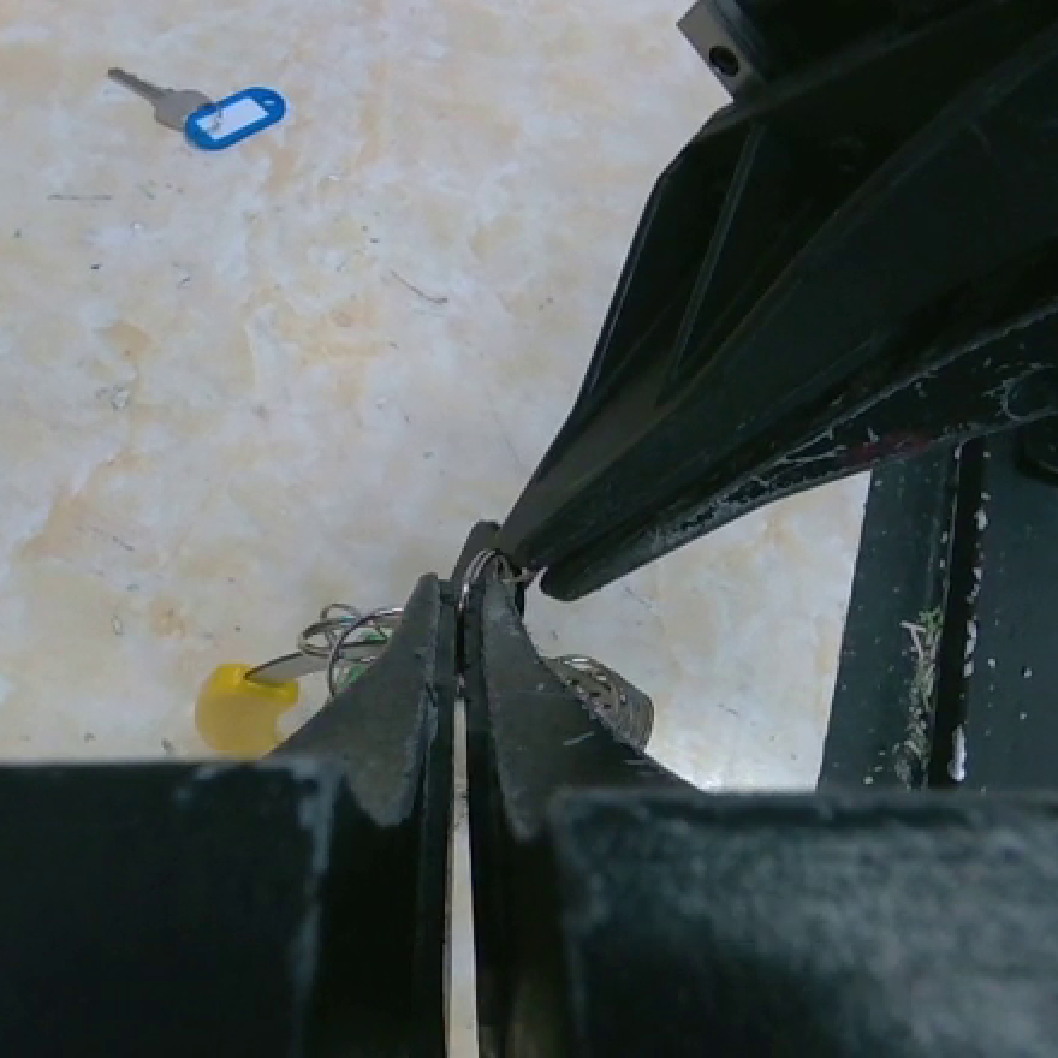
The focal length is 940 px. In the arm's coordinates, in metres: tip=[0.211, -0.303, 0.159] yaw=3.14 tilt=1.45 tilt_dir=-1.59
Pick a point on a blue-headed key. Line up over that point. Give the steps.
Blue-headed key: pixel (203, 114)
Spot straight below the gripper: (434, 822)
Error right in the image ≈ -0.106 m
Error up in the image ≈ 0.290 m
Image right, in the arm's axes = (cos(yaw), sin(yaw)) = (cos(3.14), sin(3.14)) = (-1.000, 0.002)
Image up, in the arm's axes = (-sin(yaw), cos(yaw)) = (-0.002, -1.000)
Move = error right · image right + error up · image up = -0.106 · (-1.000, 0.002) + 0.290 · (-0.002, -1.000) = (0.105, -0.290) m
New position = tip + move = (0.211, -0.303) + (0.105, -0.290) = (0.316, -0.593) m
Length of the move = √(0.105² + (-0.290)²) = 0.308 m
Lined up already (within 0.02 m)? 0.308 ≥ 0.02, so no
